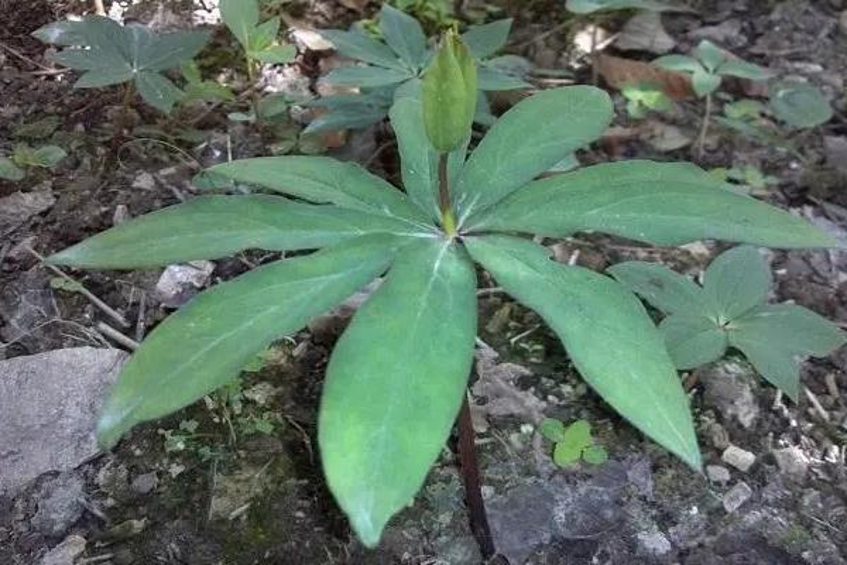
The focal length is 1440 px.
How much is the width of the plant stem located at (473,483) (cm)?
0.6 centimetres
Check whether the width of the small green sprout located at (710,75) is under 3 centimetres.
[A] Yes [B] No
[B] No
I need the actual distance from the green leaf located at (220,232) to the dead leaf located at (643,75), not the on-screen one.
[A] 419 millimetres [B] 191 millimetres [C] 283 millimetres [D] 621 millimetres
[A] 419 millimetres
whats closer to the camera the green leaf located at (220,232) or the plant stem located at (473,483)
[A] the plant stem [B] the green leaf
[B] the green leaf
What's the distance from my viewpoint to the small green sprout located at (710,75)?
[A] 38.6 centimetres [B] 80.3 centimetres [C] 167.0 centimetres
[B] 80.3 centimetres
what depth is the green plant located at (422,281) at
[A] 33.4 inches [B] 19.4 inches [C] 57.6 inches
[B] 19.4 inches
